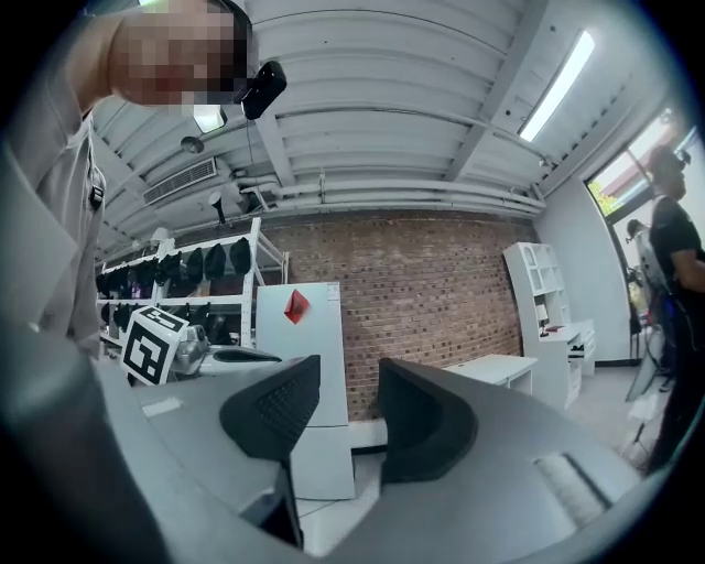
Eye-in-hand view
(1) Need depth of the surface at 468,360 from the camera. [meters] Number only.
Solution: 1.39
(2) Need depth of the surface at 369,227 from the camera. [meters] Number only.
Solution: 1.79
(3) Need depth of the surface at 247,170 from the camera. [meters] Number only.
Solution: 1.50
(4) Need depth of the surface at 327,400 from the camera. [meters] Number only.
Solution: 0.79
(5) Need depth of the surface at 373,318 from the camera. [meters] Number only.
Solution: 1.51
(6) Need depth of the surface at 477,370 from the camera. [meters] Number only.
Solution: 1.08
(7) How far is the surface at 477,370 located from the surface at 492,315 in meters? Number only.
Solution: 0.77
(8) Compute the depth of the surface at 492,315 in camera coordinates. [meters] Number only.
Solution: 1.51
